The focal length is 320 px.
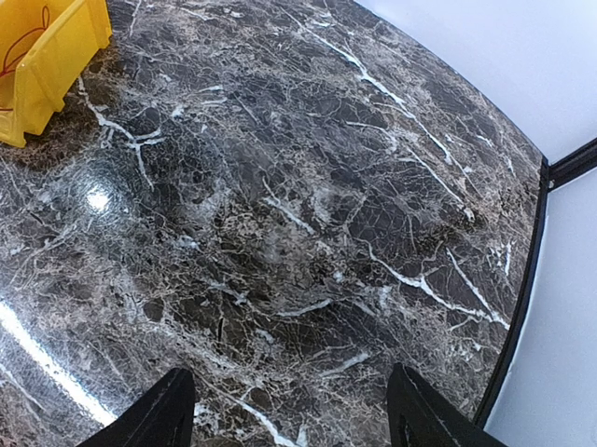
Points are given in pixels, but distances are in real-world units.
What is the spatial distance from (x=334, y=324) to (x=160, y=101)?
0.243m

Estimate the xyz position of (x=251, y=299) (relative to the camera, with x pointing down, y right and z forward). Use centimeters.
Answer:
(5.4, -2.8, 22.5)

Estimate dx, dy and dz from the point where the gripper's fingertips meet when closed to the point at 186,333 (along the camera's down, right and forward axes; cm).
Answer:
(2.4, -7.2, 11.3)

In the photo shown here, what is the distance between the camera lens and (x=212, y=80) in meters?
0.280

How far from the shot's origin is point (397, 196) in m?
0.283

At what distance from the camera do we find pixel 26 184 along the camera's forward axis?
0.208 metres

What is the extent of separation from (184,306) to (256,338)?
5.6cm

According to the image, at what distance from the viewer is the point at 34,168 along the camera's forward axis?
0.214 meters

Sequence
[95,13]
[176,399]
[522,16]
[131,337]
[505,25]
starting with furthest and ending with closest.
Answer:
[505,25], [522,16], [95,13], [131,337], [176,399]

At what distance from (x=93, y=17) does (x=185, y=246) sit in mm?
237

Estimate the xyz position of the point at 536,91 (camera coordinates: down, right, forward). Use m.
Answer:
(-0.197, 0.367, 0.348)

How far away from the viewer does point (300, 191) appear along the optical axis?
26.2 cm

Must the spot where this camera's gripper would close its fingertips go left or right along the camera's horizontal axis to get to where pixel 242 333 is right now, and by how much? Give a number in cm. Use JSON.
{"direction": "left", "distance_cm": 3.3}

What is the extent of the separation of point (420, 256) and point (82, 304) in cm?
27.8

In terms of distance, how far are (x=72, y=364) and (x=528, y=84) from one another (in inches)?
24.35

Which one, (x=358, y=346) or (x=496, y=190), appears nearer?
(x=358, y=346)

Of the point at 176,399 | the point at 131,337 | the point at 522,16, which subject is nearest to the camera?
the point at 176,399

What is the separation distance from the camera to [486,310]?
26.7 cm

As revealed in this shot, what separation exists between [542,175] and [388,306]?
35.3 cm

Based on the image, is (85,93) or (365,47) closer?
(85,93)

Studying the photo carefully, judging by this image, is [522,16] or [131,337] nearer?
[131,337]

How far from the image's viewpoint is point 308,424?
20.3 cm

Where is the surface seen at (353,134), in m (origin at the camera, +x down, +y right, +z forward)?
(-0.086, 0.061, 0.294)

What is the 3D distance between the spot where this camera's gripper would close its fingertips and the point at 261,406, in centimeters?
13.4

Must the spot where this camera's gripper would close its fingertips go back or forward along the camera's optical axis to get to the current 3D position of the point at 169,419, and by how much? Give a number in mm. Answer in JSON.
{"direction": "back", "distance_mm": 18}

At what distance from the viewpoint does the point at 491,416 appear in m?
0.253

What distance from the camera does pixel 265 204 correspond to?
25.1 centimetres
